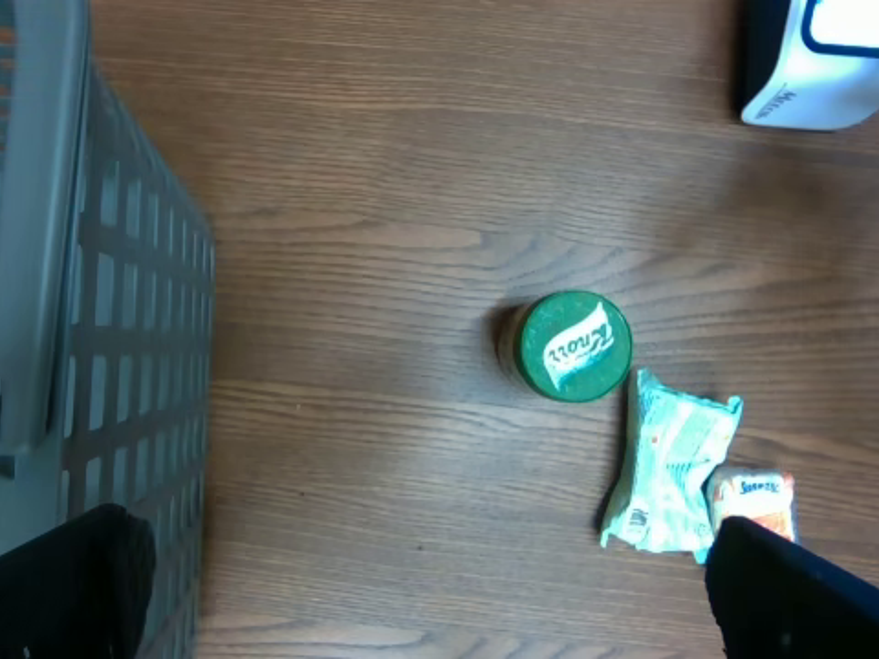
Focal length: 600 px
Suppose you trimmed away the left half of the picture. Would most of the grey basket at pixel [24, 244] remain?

no

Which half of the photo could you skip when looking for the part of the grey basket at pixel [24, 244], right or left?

right

